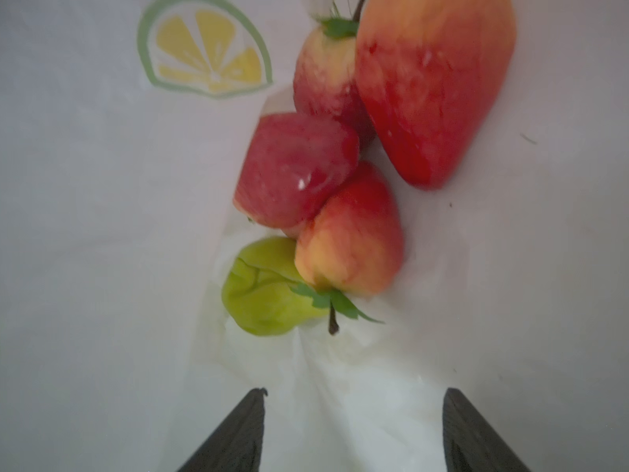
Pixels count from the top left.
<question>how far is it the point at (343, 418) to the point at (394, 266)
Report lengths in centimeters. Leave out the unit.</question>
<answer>9.9</answer>
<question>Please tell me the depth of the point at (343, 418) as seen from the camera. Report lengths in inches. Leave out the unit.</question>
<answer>6.1</answer>
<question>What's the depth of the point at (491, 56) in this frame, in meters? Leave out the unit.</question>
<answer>0.080</answer>
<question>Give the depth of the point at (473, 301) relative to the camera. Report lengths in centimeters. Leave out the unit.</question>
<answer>9.7</answer>
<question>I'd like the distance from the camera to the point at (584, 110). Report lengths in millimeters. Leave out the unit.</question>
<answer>75</answer>
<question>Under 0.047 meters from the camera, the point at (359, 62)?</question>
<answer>No</answer>
